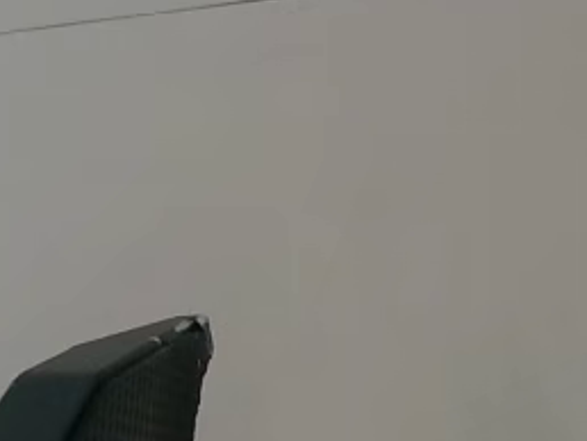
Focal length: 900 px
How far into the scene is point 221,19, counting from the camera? 29.8 cm
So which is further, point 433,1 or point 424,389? point 433,1
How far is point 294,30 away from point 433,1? 4.5 cm
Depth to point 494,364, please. 18.1 cm
